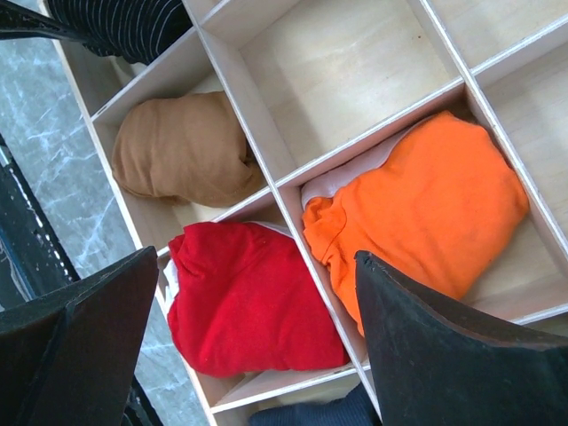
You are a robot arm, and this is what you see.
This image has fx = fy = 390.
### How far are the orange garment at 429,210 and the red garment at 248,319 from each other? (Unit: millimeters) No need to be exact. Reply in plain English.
Best guess: 115 mm.

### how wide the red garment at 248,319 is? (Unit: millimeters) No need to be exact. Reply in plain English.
Something like 83 mm.

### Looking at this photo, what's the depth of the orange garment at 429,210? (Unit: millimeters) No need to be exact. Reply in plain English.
Estimated at 185 mm.

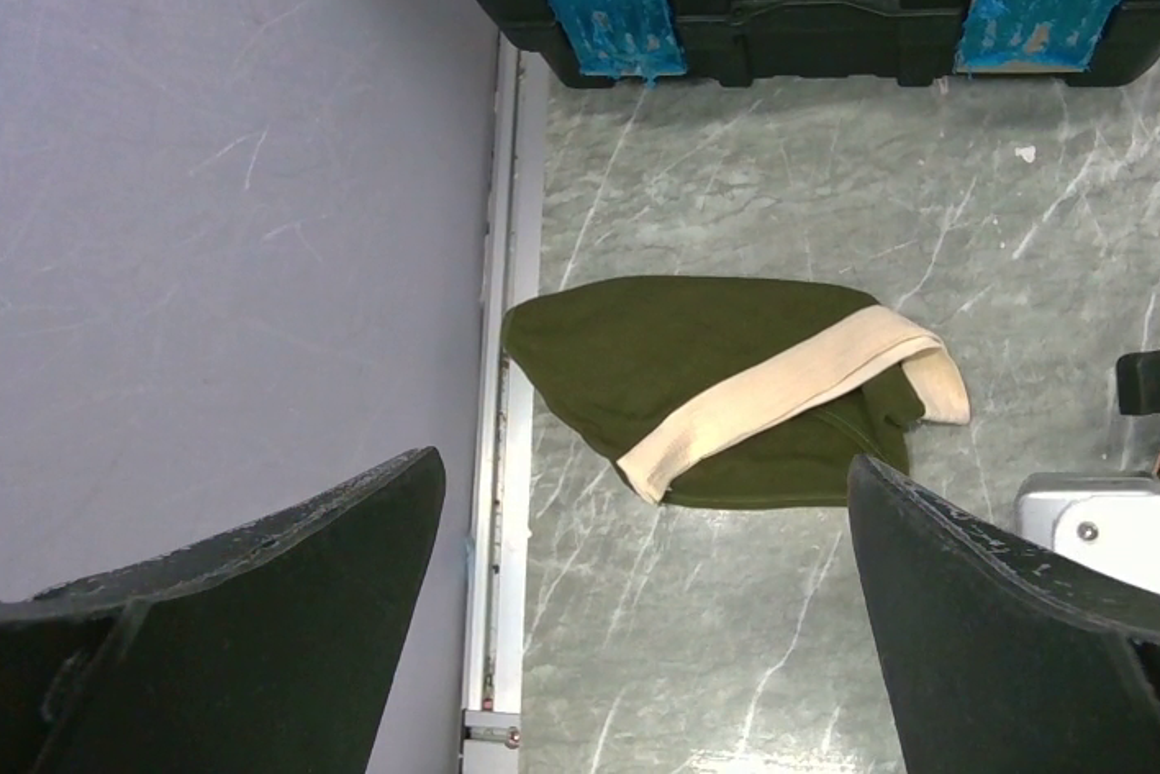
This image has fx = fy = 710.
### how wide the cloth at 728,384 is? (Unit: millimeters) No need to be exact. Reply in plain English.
Something like 143 mm.

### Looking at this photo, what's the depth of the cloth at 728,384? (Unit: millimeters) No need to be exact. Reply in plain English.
Estimated at 434 mm.

